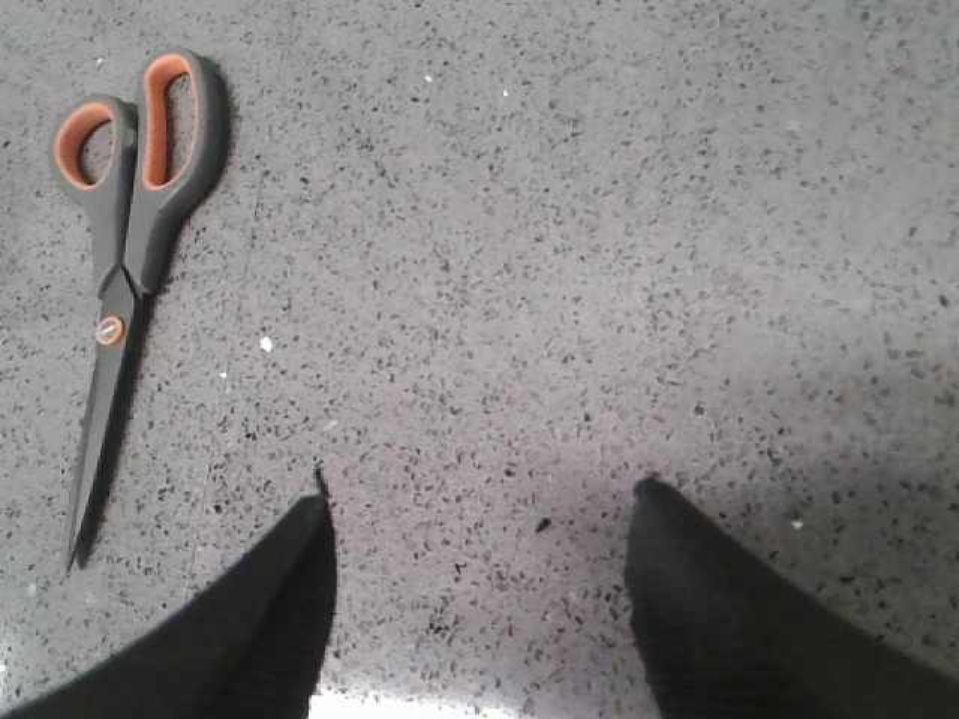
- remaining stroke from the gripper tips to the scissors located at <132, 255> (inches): 6.7
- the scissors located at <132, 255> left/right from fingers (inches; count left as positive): 5.0
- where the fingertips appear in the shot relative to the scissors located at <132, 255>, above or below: below
